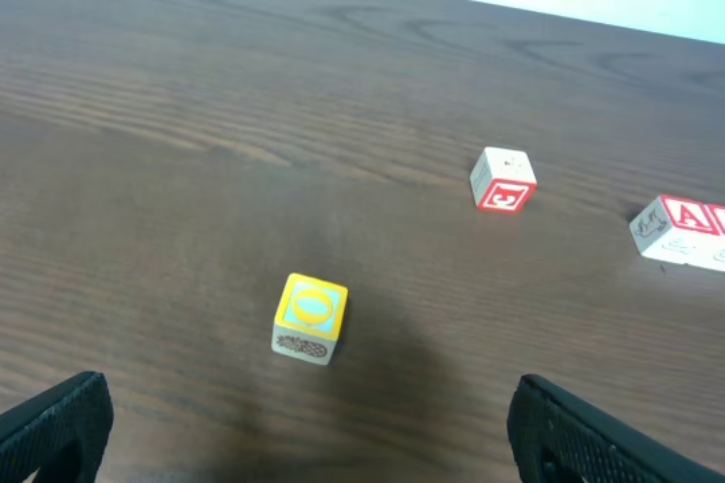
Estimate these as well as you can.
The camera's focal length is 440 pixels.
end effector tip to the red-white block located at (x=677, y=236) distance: 11.7 inches
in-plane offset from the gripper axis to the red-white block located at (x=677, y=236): 9.3 inches to the right / 1.8 inches down
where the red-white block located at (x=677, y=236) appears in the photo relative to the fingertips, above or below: above
